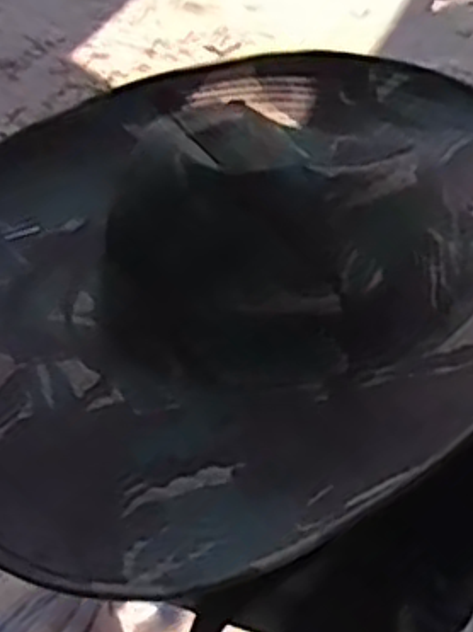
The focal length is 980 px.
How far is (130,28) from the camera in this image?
81.5cm

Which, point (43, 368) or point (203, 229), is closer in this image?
point (203, 229)

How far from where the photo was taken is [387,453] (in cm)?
45.5

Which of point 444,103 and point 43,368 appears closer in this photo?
point 43,368

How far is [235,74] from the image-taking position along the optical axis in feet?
2.286

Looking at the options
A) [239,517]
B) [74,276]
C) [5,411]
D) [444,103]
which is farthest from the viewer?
[444,103]

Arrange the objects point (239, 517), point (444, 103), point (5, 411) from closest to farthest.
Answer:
1. point (239, 517)
2. point (5, 411)
3. point (444, 103)

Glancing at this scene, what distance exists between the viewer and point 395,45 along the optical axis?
77.0 centimetres

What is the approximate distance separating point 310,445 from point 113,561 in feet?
0.358

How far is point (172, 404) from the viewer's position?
0.507 m

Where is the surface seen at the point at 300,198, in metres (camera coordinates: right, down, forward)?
(0.030, -0.055, 0.468)

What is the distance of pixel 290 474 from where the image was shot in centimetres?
46.2

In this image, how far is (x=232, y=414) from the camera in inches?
19.20

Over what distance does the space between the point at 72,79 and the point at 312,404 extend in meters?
0.386

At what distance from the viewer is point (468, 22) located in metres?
0.778

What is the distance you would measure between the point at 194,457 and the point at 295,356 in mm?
70

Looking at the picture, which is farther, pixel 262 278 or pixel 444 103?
pixel 444 103

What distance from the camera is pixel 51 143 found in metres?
0.659

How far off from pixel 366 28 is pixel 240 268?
1.224ft

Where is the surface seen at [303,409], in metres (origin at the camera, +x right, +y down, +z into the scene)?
(0.033, 0.047, 0.486)

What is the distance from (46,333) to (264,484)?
0.168 metres

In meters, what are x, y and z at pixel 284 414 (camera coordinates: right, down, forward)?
(0.024, 0.049, 0.483)

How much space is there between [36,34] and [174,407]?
428 millimetres
